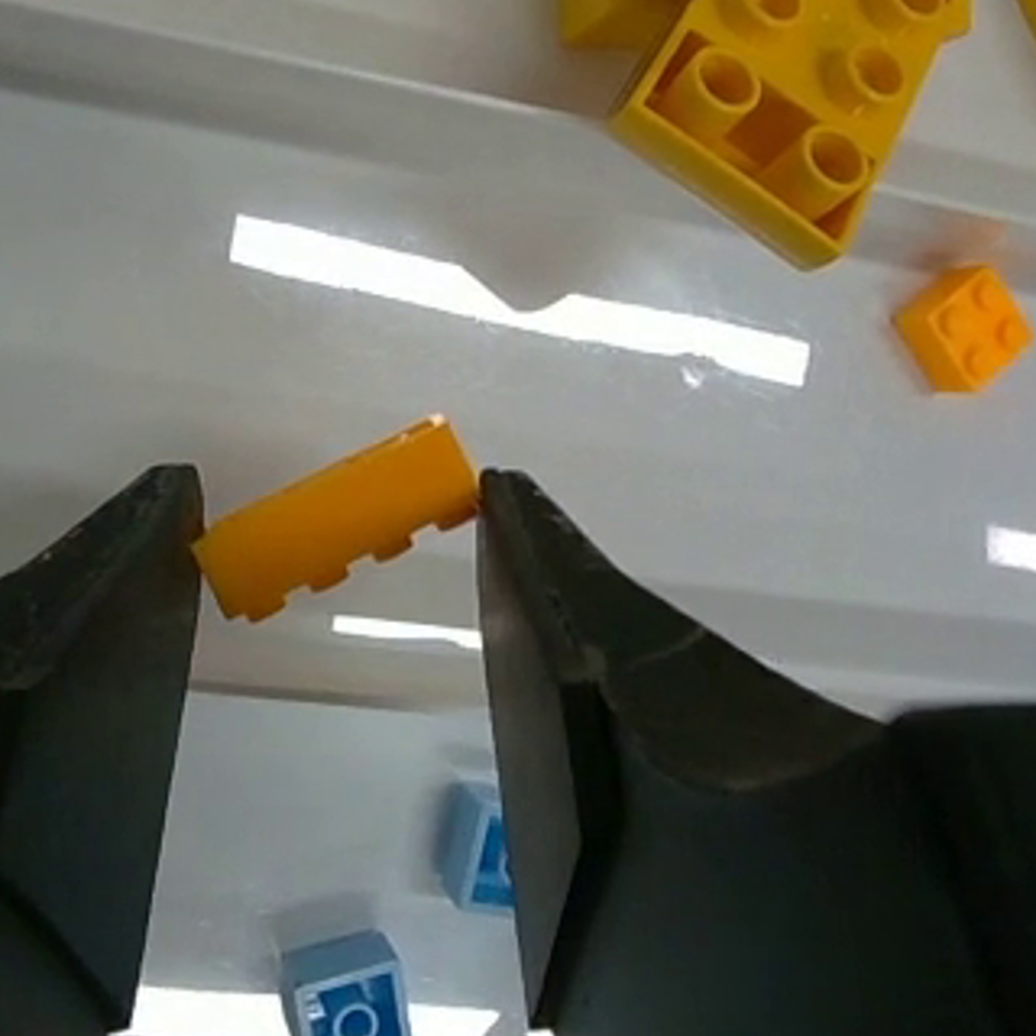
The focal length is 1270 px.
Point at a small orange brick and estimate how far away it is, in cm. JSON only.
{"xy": [963, 331], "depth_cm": 21.0}
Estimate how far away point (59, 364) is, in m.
0.18
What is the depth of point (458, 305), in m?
0.20
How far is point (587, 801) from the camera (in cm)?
7.8
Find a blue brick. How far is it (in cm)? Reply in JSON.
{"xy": [344, 985], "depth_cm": 18.1}
